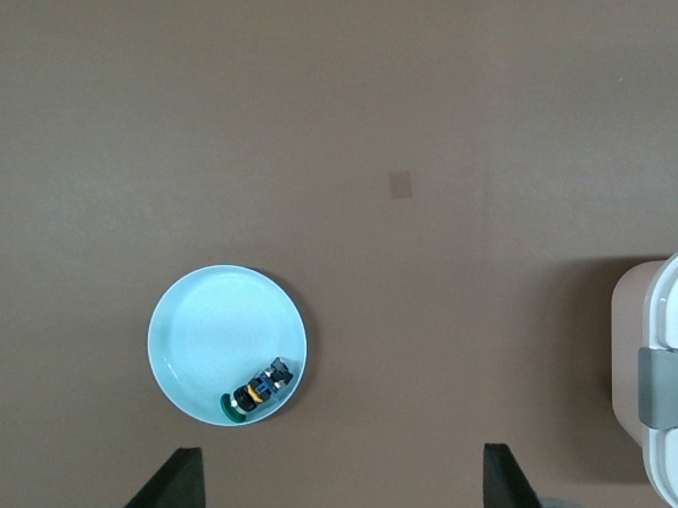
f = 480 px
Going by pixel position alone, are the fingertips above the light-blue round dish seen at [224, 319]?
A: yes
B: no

B

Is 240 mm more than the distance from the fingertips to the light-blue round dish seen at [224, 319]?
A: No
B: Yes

A

